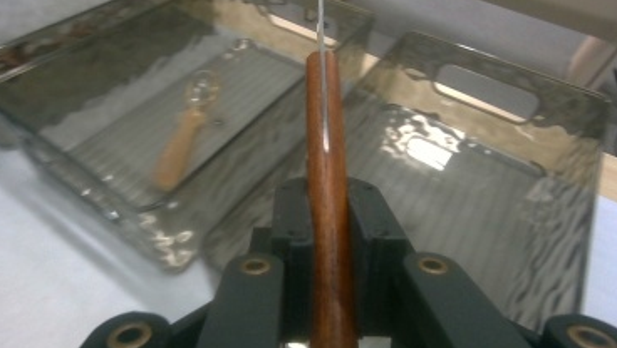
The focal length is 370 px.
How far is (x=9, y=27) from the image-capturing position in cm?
36.8

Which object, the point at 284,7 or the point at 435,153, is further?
the point at 284,7

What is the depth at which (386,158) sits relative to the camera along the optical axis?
0.314 m

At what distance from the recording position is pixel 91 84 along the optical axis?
0.278 metres

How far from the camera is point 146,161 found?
285mm

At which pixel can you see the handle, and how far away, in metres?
(327, 225), 0.091 metres

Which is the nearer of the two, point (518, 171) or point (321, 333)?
point (321, 333)

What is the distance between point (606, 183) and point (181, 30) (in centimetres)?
41.2

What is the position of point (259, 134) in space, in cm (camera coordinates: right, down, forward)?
(-3.1, -2.5, 23.0)

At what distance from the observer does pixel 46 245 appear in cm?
23.3

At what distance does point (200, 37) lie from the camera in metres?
0.364

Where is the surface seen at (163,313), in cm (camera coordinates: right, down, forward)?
(-8.7, 8.4, 21.3)

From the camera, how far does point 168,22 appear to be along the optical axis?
0.321 metres

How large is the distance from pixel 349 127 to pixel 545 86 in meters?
0.145

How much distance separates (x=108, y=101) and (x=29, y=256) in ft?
0.445

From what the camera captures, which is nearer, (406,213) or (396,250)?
(396,250)

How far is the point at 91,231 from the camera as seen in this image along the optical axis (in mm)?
243

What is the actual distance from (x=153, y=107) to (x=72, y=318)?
7.45 inches
